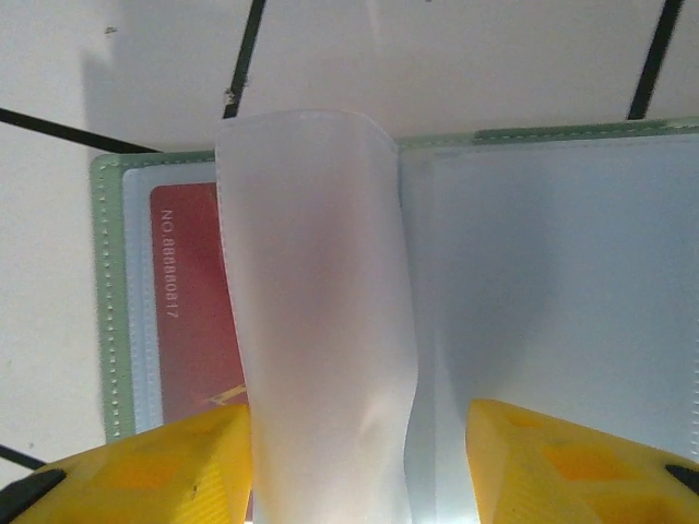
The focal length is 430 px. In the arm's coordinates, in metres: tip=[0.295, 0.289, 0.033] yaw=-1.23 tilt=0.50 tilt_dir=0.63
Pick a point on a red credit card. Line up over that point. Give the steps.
Red credit card: pixel (200, 357)
Going straight down, the gripper lands at: (358, 425)
Gap right in the image ≈ -0.042 m
Gap up in the image ≈ 0.012 m
Image right, in the arm's axes = (cos(yaw), sin(yaw)) = (cos(-1.23), sin(-1.23)) = (0.334, -0.942)
Image up, in the arm's axes = (-sin(yaw), cos(yaw)) = (0.942, 0.334)
Move = gap right × image right + gap up × image up = -0.042 × (0.334, -0.942) + 0.012 × (0.942, 0.334) = (-0.003, 0.044) m
Target = tip + move = (0.295, 0.289) + (-0.003, 0.044) = (0.292, 0.333) m
Distance to move = √((-0.003)² + 0.044²) = 0.044 m
Already lined up (within 0.02 m)? 0.044 ≥ 0.02, so no
